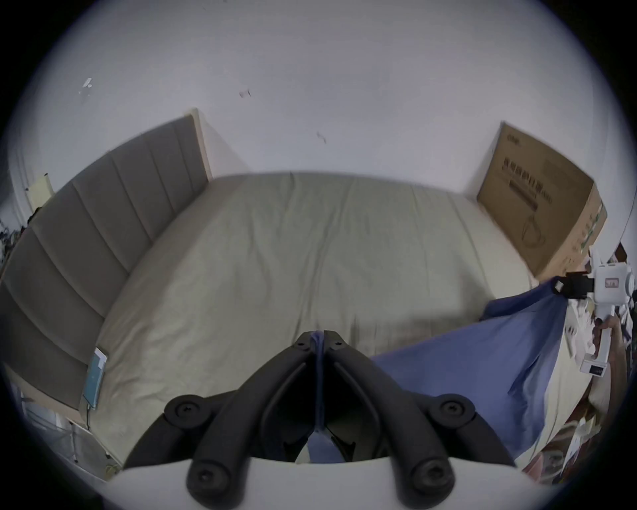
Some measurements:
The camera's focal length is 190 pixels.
Query: How much greater is the camera distance to pixel 337,104 than to pixel 196,253, in m?
Result: 0.153 m
Query: What is the depth value of pixel 320,411, in m?
Result: 0.084 m
Query: Depth of pixel 216,307 from the viewer, in m?
Result: 0.346 m
Query: i need the depth for pixel 417,105
Report lengths in m.
Result: 0.553 m
